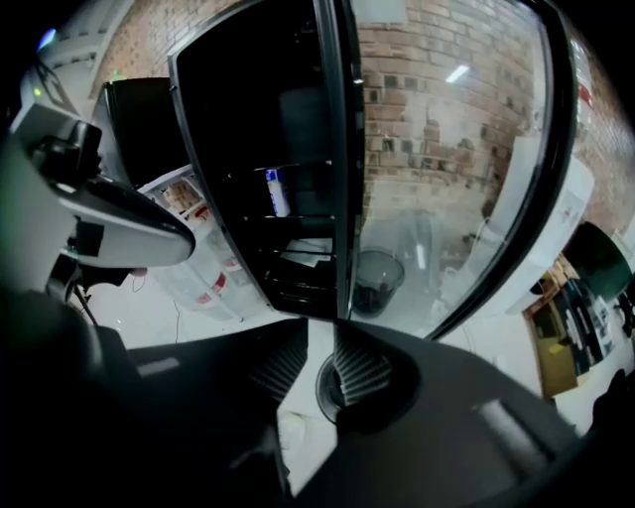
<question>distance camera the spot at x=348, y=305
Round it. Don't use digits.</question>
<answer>Forty-two centimetres.</answer>
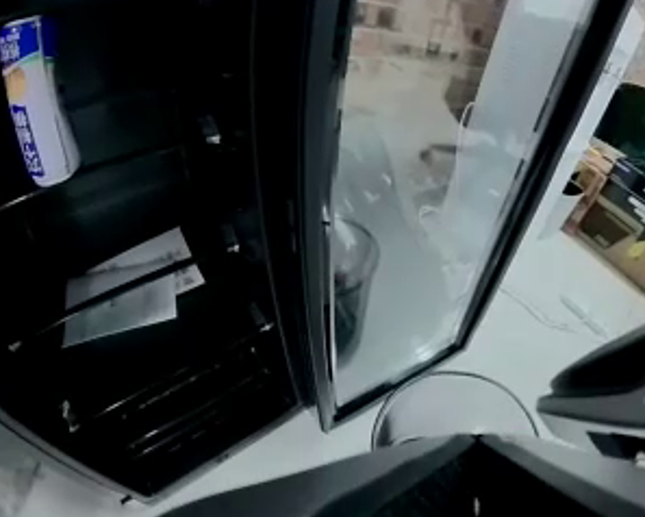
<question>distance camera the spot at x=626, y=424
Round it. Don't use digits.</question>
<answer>Nine centimetres.</answer>
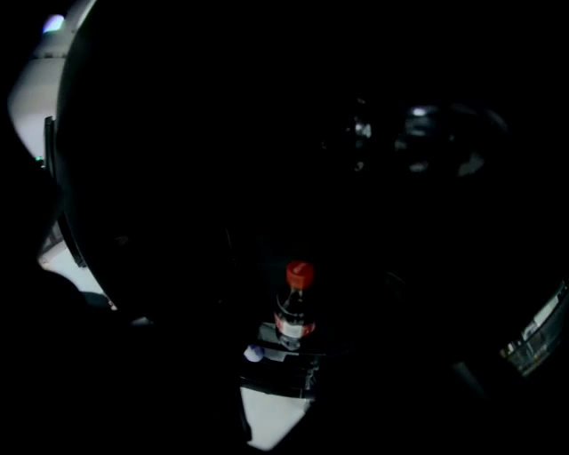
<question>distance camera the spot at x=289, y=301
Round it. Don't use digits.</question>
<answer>Fourteen centimetres.</answer>
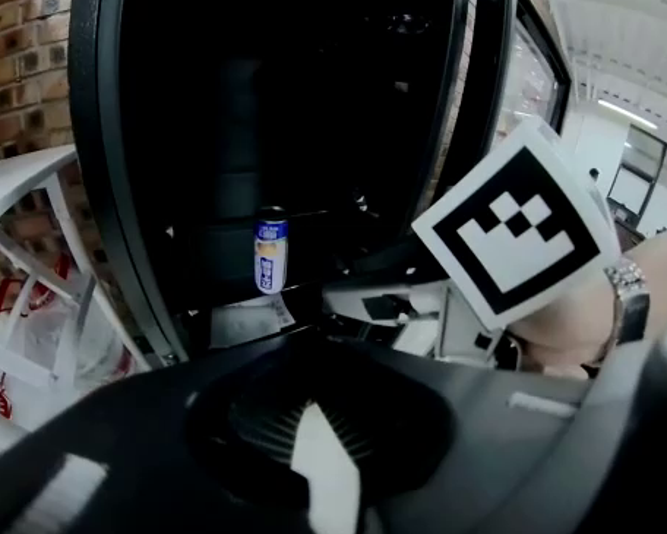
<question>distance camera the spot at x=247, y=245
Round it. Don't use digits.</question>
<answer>Fifty-five centimetres.</answer>
